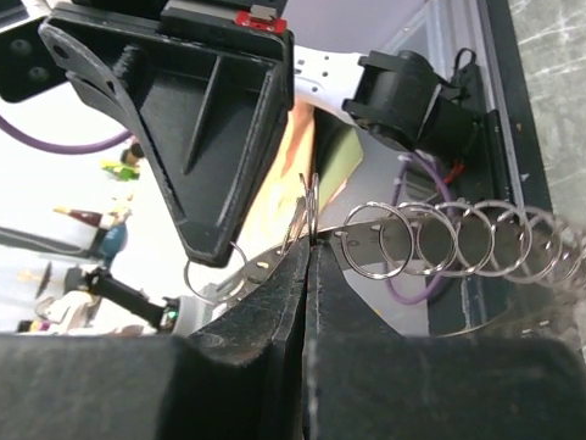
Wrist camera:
What depth would a depth sensor at the camera report for the spot at pixel column 234, row 122? Tell me briefly.
0.189 meters or so.
Depth estimate for the spot at pixel column 283, row 112, please. Tell me briefly.
Roughly 0.204 meters from the viewpoint.
Which has the larger distance to the camera, the spot at pixel column 11, row 299 or the spot at pixel column 475, row 107? Tell me briefly.
The spot at pixel column 11, row 299, by depth.
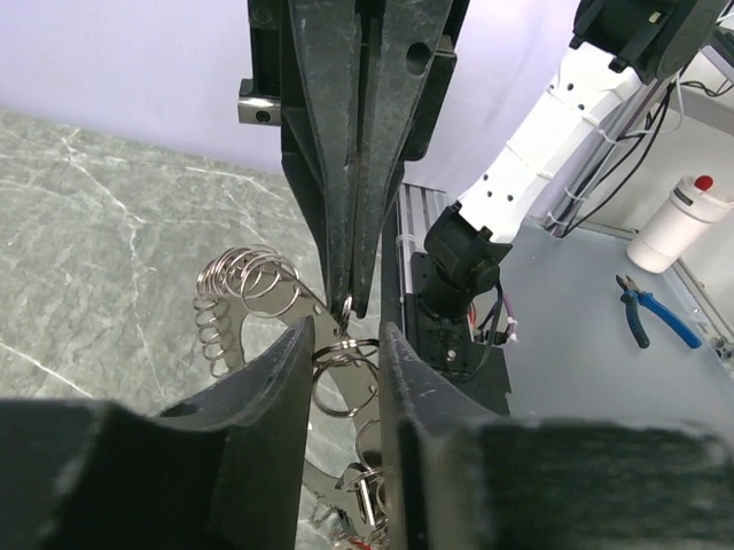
What depth would a depth sensor at the camera report for the spot at pixel column 407, row 46? Tell me briefly.
0.125 meters or so.
Depth estimate for the spot at pixel column 660, row 496, please. Tell me briefly.
Roughly 0.030 meters from the viewpoint.
Which has the larger distance to the camera, the spot at pixel column 430, row 114 or the spot at pixel column 48, row 394? Tell me briefly.
The spot at pixel column 48, row 394, by depth.
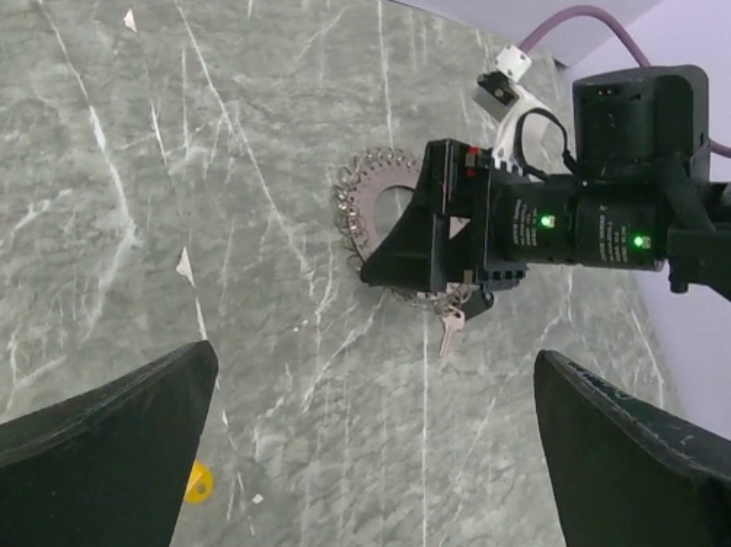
What depth would a depth sensor at the camera report for the spot at pixel column 682, row 198? Tell me briefly.
0.302 meters or so.
Depth estimate for the spot at pixel column 201, row 253, please. Tell me briefly.
Roughly 0.406 meters from the viewpoint.
Which has the larger distance to the camera, the spot at pixel column 236, row 173 or the spot at pixel column 299, row 74? Tell me briefly.
The spot at pixel column 299, row 74, by depth.
